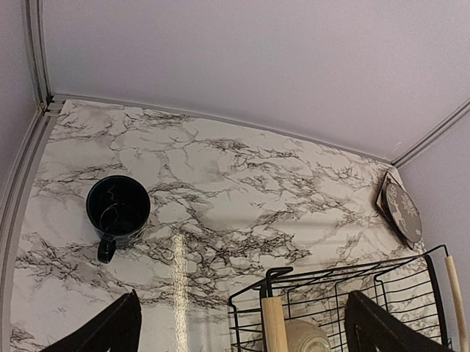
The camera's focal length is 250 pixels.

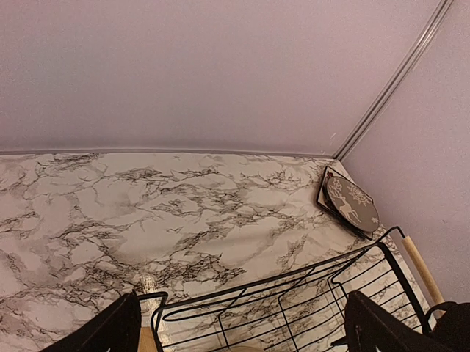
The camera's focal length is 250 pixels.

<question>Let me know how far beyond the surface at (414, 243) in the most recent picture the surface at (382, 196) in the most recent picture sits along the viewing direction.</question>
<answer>119 millimeters</answer>
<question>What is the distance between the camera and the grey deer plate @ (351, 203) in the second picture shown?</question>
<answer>697 millimeters</answer>
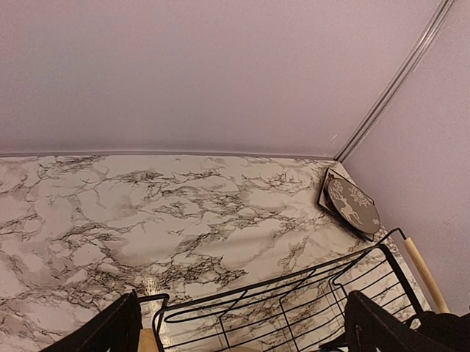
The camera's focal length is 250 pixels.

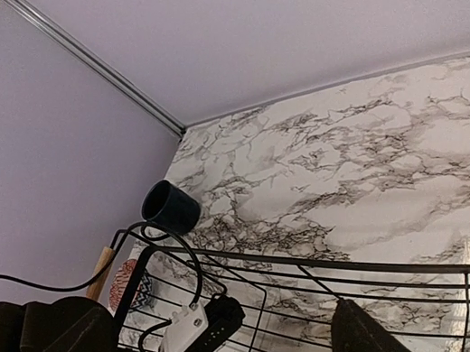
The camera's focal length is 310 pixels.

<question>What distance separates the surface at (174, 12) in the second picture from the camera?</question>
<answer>362 millimeters</answer>
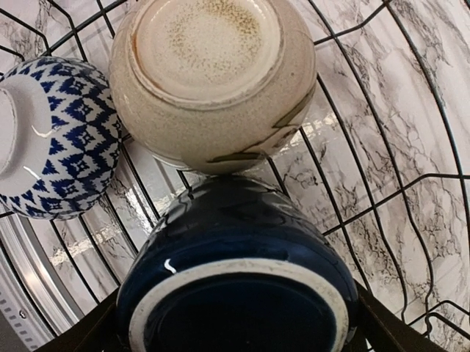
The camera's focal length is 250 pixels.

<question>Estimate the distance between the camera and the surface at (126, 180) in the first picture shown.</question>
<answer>325 millimeters</answer>
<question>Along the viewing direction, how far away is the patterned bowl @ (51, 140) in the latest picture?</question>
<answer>104 millimeters</answer>
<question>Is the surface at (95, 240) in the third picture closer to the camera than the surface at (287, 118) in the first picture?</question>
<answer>Yep</answer>
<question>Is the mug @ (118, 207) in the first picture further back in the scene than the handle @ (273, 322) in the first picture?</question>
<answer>Yep</answer>
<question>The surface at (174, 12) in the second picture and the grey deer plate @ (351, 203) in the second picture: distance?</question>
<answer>675 millimeters</answer>
